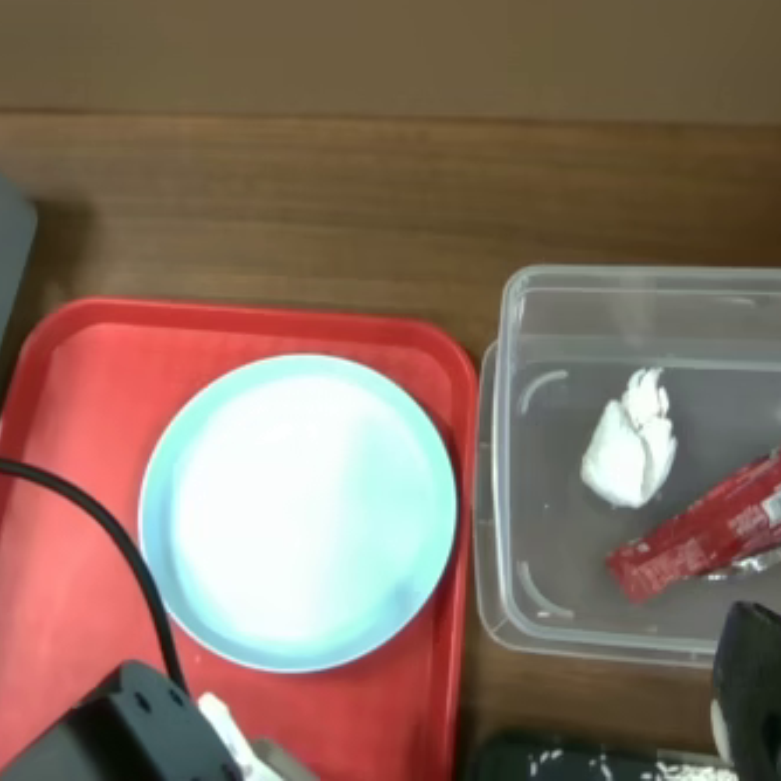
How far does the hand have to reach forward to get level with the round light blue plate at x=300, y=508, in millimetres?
The forward offset of the round light blue plate at x=300, y=508 from the gripper's fingertips along the approach axis is 305 mm.
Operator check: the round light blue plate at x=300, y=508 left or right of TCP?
To bring the tool in line with the round light blue plate at x=300, y=508, nudge it left.
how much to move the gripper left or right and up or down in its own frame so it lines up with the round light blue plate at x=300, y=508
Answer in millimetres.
In the gripper's frame, pointing the fingers straight at the round light blue plate at x=300, y=508 calls for a shift of 32 mm left and 201 mm down.
